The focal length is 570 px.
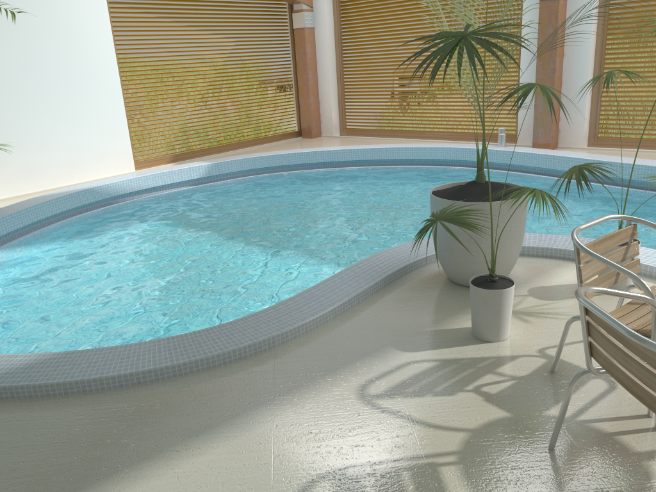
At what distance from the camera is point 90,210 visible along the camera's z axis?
26.5ft

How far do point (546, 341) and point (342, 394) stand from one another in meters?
1.22

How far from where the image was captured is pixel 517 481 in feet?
7.11

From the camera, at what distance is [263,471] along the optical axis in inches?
90.8

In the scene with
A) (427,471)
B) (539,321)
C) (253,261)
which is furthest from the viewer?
(253,261)

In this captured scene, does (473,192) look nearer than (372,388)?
No

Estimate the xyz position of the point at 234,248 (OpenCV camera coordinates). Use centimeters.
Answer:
(-98, 2, 599)

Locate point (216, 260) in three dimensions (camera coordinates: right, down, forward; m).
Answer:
(-1.11, 0.14, 5.65)

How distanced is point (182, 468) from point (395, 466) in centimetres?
88

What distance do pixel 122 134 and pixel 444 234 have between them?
22.3 ft

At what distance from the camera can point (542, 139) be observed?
8.88 meters

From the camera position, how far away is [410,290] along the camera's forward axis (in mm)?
3977

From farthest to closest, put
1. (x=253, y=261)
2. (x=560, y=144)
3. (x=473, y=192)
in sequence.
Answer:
(x=560, y=144), (x=253, y=261), (x=473, y=192)

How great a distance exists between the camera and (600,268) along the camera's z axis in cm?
274

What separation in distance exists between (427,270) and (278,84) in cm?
1334

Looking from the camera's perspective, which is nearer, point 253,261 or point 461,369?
point 461,369

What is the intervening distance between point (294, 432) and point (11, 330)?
2940mm

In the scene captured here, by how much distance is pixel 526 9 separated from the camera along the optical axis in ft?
28.8

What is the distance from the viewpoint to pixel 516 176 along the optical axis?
27.7ft

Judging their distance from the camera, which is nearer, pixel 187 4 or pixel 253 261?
pixel 253 261

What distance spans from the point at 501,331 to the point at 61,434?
2309 mm

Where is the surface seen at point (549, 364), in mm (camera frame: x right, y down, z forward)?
(1146, 615, 2942)

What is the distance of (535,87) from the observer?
9.45 feet
